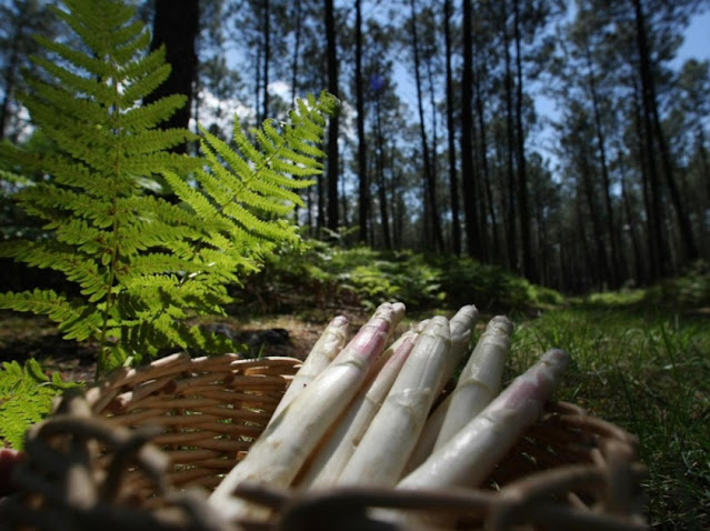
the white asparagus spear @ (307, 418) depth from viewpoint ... 24.0 cm
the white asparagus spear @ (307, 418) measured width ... 2.1 cm
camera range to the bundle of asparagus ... 24.3 cm
